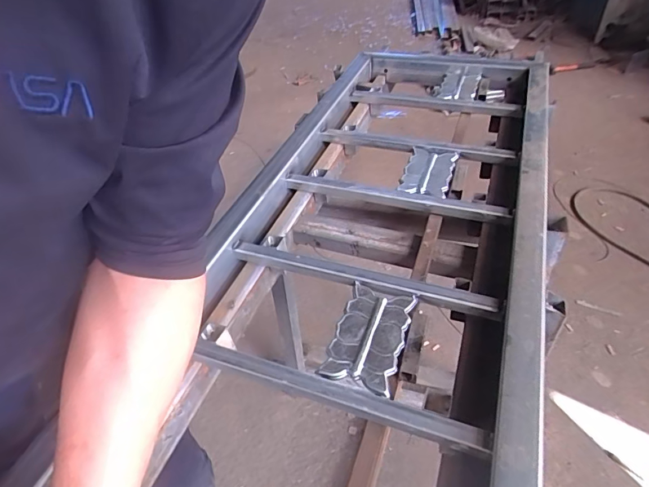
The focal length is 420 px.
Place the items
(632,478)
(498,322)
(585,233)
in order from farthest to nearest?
(585,233) → (632,478) → (498,322)

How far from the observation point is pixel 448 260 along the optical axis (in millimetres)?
625

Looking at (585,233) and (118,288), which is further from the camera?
(585,233)

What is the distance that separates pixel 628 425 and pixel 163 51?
5.416 ft

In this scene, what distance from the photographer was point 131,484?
0.309 m

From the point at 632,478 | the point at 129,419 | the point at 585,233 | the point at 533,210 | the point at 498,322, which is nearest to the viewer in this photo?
the point at 129,419

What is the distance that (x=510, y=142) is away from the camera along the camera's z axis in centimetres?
78.6

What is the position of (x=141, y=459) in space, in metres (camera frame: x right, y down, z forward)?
(-0.137, 0.162, 0.317)

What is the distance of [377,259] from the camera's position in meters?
0.666

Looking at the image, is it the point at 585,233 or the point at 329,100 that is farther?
the point at 585,233

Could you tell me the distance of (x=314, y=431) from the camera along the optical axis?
1.277 m

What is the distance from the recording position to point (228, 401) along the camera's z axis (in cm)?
135.3

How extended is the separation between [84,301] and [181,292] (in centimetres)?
7.6

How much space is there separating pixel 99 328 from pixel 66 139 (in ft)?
0.562

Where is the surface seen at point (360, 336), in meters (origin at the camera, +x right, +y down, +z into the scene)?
(0.042, 0.107, 0.489)

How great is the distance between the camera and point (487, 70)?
1000 millimetres

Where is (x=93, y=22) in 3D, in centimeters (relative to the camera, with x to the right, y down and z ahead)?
(-9.7, -9.3, 17.8)

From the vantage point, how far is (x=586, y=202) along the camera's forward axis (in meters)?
2.386

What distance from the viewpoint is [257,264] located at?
60.8 cm

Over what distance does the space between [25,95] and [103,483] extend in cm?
26.0

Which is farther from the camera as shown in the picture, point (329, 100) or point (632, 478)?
point (632, 478)

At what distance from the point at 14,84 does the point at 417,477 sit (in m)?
1.278

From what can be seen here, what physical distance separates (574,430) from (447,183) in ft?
3.518
